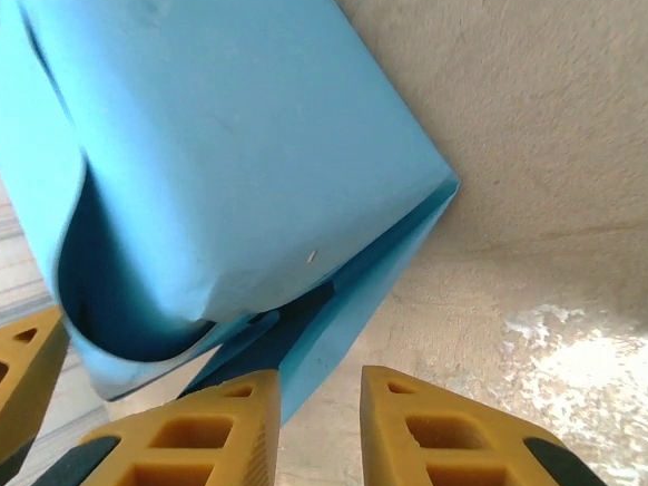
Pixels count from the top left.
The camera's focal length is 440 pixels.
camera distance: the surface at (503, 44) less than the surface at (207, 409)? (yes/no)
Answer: No
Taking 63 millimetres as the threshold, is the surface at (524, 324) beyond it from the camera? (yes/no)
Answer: Yes
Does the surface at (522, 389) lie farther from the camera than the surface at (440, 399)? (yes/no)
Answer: Yes
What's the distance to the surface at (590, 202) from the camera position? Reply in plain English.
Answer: Maybe 92 millimetres.
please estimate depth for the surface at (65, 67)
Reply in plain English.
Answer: Maybe 78 millimetres.
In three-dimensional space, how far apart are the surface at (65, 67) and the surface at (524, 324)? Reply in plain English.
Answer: Around 116 millimetres.
